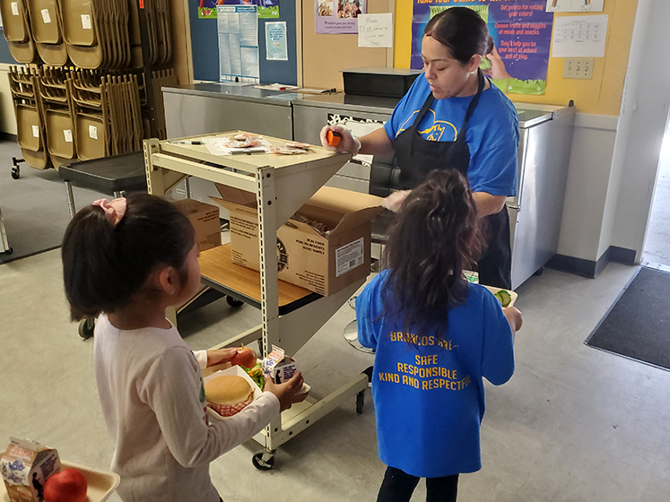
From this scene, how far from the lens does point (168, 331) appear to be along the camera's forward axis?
3.27ft

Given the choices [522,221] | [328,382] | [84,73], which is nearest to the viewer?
[328,382]

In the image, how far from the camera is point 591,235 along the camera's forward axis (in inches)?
127

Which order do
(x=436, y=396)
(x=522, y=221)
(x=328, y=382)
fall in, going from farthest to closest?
(x=522, y=221) > (x=328, y=382) > (x=436, y=396)

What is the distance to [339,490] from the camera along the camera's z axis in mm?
1778

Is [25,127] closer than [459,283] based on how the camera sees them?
No

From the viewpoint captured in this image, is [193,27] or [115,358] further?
[193,27]

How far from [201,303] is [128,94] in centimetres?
263

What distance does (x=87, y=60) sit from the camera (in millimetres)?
4724

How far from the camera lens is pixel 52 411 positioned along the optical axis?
2.17 meters

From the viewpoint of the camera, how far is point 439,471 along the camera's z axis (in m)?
1.23

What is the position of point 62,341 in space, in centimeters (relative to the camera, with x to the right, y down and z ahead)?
(-125, 42, 265)

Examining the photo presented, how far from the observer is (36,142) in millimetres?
5537

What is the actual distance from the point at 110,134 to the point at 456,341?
14.2 feet

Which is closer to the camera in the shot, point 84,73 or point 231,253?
point 231,253

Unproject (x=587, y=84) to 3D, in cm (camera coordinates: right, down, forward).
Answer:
(132, -87, 301)

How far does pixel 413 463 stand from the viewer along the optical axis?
1.24m

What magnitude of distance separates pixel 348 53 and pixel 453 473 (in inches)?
122

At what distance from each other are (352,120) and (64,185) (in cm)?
331

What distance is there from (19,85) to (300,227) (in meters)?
5.03

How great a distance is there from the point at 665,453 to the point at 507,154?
116cm

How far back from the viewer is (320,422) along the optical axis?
2.09m

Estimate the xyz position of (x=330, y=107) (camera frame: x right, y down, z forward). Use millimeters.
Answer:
(-24, -782, 3133)
